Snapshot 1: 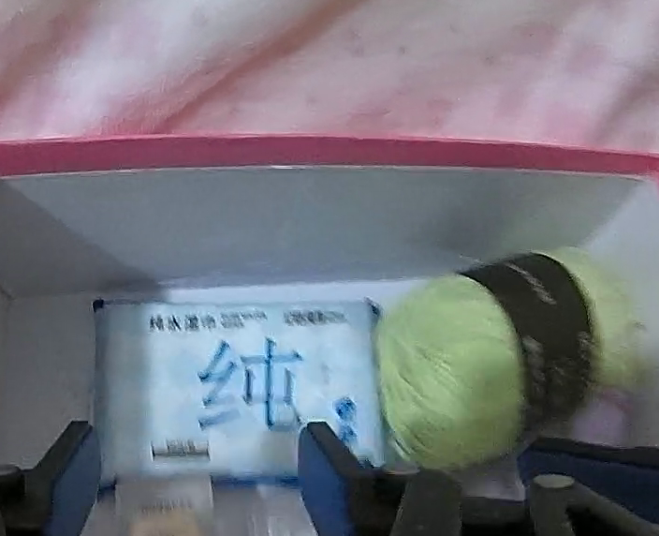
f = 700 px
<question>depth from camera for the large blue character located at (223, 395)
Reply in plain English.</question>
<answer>Relative to the camera, the large blue character located at (223, 395) sits at a depth of 272 millimeters.</answer>
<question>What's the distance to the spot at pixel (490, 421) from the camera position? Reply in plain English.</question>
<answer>The estimated depth of the spot at pixel (490, 421) from the camera is 255 millimeters.</answer>
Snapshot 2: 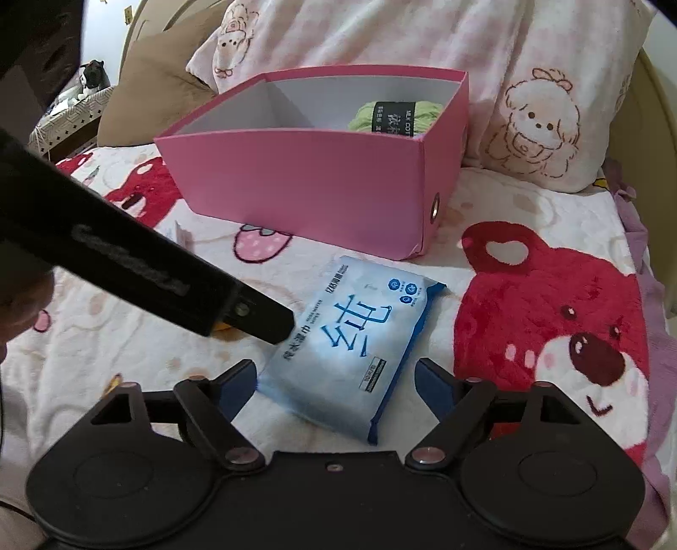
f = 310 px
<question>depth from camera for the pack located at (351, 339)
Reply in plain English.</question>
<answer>The depth of the pack located at (351, 339) is 192 millimeters.</answer>
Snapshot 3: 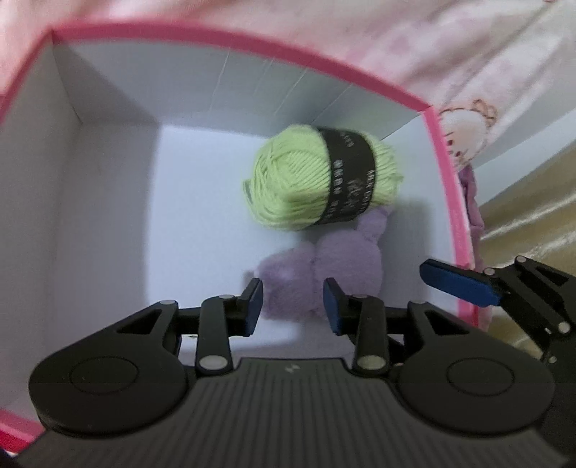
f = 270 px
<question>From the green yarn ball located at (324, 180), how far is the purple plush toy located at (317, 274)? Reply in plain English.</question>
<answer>The purple plush toy located at (317, 274) lies at a distance from the green yarn ball located at (324, 180) of about 59 millimeters.</answer>
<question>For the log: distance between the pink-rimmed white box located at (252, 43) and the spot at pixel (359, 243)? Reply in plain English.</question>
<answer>The pink-rimmed white box located at (252, 43) and the spot at pixel (359, 243) are 147 millimeters apart.</answer>
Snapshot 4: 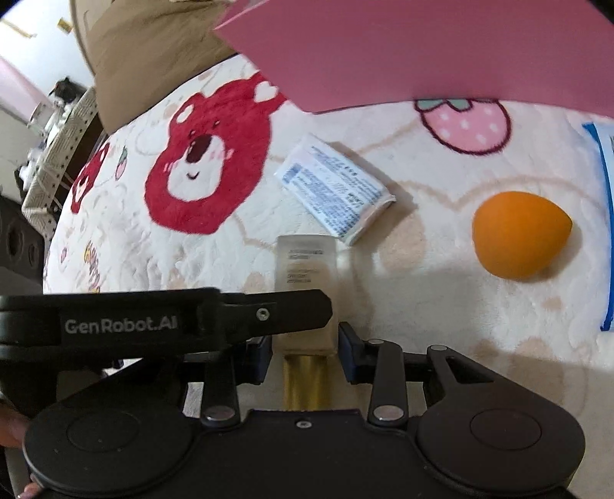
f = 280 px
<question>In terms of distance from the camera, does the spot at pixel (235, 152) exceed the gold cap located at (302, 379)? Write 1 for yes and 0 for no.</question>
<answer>1</answer>
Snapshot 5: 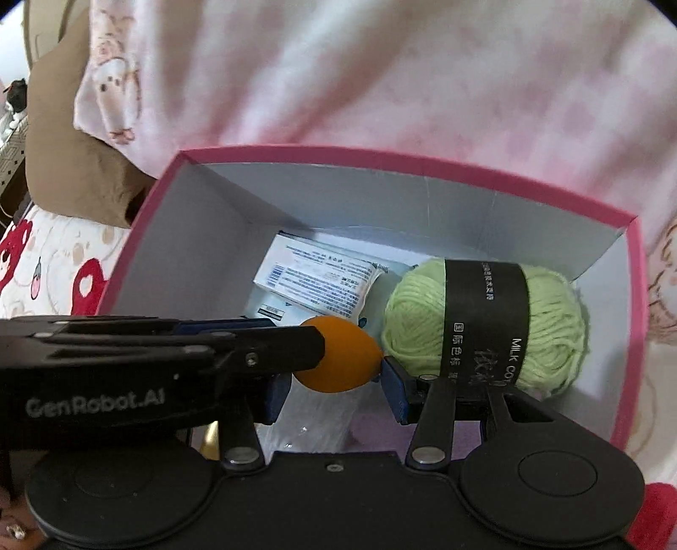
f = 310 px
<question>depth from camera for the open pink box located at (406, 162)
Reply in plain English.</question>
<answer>As far as I can tell, the open pink box located at (406, 162) is 138 millimeters from the camera.</answer>
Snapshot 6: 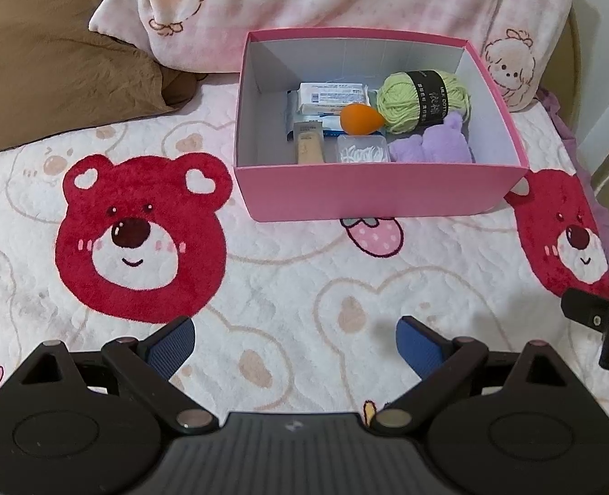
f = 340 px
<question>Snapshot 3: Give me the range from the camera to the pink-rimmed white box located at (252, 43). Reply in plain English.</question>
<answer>The range from the camera to the pink-rimmed white box located at (252, 43) is 130 millimeters.</answer>
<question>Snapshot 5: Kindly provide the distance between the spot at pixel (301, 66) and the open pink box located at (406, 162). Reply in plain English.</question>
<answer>The straight-line distance between the spot at pixel (301, 66) and the open pink box located at (406, 162) is 87 millimeters.</answer>
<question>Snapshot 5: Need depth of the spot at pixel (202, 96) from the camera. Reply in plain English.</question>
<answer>The spot at pixel (202, 96) lies at roughly 176 millimeters from the camera.</answer>
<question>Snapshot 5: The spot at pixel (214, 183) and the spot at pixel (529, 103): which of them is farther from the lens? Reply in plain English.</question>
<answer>Comparing the spot at pixel (214, 183) with the spot at pixel (529, 103), the object at greater depth is the spot at pixel (214, 183).</answer>
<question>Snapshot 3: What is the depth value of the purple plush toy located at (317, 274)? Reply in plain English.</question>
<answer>The purple plush toy located at (317, 274) lies at roughly 170 millimeters from the camera.</answer>
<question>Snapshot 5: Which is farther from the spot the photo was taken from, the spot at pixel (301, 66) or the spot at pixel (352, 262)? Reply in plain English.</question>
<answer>Of the spot at pixel (301, 66) and the spot at pixel (352, 262), the one farther from the camera is the spot at pixel (352, 262).</answer>
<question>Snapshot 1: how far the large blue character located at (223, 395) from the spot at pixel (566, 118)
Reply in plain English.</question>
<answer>The segment joining the large blue character located at (223, 395) and the spot at pixel (566, 118) has a length of 186 millimeters.</answer>
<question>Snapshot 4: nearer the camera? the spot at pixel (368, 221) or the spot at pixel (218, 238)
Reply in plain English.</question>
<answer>The spot at pixel (368, 221) and the spot at pixel (218, 238) differ in depth, and the closer of them is the spot at pixel (368, 221).</answer>
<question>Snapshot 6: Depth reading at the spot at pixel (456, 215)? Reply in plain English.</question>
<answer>The depth of the spot at pixel (456, 215) is 371 millimeters.</answer>
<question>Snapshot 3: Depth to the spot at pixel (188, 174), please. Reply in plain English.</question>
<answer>As far as I can tell, the spot at pixel (188, 174) is 190 millimeters from the camera.</answer>
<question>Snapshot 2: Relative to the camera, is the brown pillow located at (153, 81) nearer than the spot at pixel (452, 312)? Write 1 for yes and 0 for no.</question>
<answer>0</answer>
